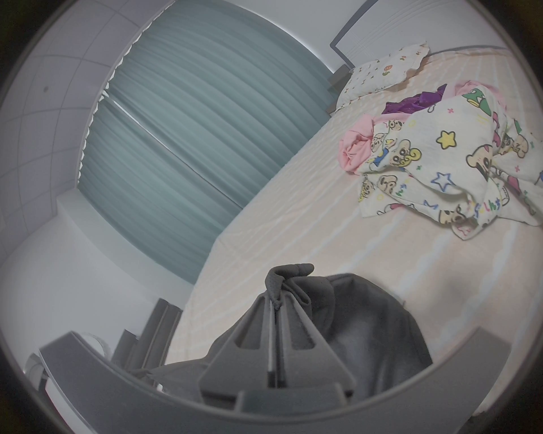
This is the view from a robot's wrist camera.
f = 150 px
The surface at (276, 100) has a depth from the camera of 117 cm.
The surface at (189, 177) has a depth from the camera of 143 cm.
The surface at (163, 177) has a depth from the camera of 139 cm.
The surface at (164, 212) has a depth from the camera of 157 cm.
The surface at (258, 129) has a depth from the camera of 128 cm.
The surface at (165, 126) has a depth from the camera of 116 cm.
